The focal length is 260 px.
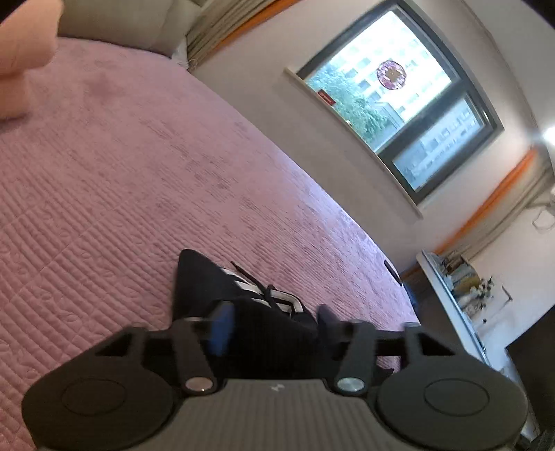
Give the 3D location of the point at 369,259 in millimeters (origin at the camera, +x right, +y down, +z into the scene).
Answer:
(373, 48, 1013)

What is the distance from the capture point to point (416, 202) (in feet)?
6.762

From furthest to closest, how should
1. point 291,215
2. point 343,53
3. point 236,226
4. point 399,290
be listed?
point 343,53, point 399,290, point 291,215, point 236,226

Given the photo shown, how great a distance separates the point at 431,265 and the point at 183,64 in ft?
8.132

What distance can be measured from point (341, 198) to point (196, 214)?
5.808 ft

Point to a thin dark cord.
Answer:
[250,278]

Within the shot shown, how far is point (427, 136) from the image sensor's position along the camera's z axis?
5.951ft

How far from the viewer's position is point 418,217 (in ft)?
6.709

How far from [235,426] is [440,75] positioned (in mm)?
2526

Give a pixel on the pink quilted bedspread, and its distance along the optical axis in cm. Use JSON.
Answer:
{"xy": [104, 180], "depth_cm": 27.5}

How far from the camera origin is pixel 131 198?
295 millimetres

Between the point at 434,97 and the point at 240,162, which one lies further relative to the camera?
the point at 434,97

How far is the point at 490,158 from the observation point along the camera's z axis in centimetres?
171.7

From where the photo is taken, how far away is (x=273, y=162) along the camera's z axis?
3.048 ft

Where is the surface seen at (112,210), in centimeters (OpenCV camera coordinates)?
(-19.5, -4.5, 26.0)

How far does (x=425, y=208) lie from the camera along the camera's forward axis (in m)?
2.013

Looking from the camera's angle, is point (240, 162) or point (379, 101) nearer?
point (240, 162)

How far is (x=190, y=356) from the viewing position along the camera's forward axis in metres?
0.073

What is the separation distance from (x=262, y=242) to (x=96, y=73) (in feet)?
1.995
